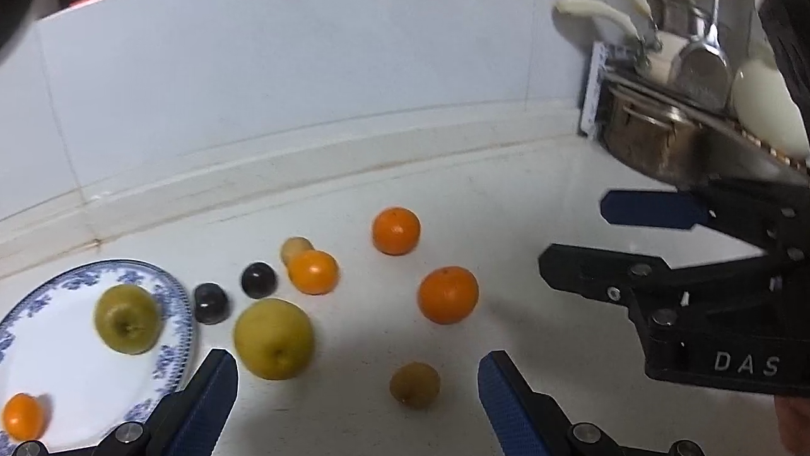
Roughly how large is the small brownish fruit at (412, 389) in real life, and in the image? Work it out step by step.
Physical size ~ 2.7 cm
Edge pixels: (403, 405), (428, 364)
Size in the image = sqrt((428 - 403)**2 + (405 - 364)**2) = 48 px
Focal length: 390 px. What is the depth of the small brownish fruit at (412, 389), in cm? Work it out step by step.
Distance from the camera = focal length * physical size / size in the image = 390 * 2.7 / 48 = 21.9 cm
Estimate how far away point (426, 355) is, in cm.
24.2
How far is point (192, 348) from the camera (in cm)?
23.8
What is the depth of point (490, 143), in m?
0.499
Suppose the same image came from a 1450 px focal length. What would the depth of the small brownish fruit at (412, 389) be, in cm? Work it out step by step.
Distance from the camera = focal length * physical size / size in the image = 1450 * 2.7 / 48 = 81.6 cm
